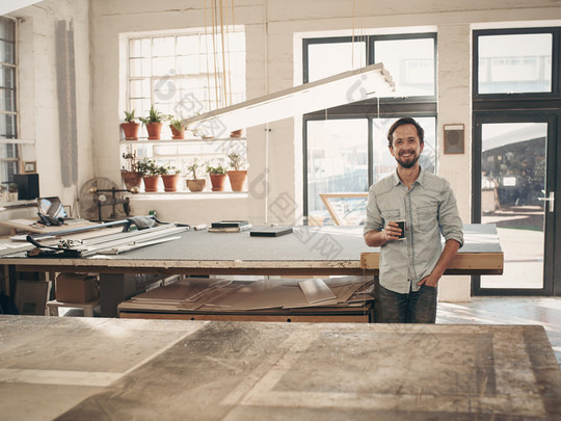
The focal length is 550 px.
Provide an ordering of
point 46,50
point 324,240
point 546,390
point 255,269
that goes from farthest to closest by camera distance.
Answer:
point 46,50
point 324,240
point 255,269
point 546,390

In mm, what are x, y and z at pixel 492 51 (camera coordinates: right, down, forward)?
(2454, -1835, 6258)

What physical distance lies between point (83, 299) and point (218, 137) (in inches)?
134

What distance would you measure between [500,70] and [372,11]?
1.64m

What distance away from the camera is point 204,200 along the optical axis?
6515 mm

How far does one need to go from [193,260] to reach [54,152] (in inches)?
146

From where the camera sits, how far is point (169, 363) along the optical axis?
157cm

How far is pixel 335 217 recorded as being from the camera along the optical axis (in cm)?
607

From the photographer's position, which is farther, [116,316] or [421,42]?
[421,42]

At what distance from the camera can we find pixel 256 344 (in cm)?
172

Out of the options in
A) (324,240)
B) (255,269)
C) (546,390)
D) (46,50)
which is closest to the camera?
(546,390)

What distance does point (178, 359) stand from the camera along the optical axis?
160 centimetres

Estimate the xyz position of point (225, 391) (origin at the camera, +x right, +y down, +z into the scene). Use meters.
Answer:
(-0.14, 0.45, 1.37)

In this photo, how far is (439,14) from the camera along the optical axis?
235 inches

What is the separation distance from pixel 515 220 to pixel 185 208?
393 centimetres

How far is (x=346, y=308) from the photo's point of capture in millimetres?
3111

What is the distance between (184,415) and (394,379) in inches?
21.3

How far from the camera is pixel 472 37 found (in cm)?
624

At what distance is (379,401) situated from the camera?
1286 mm

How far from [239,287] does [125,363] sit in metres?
2.02

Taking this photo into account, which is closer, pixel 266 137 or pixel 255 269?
pixel 255 269

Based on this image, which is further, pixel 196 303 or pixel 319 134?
pixel 319 134

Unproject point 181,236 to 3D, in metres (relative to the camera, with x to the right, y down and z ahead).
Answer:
(-0.75, 0.20, 4.13)
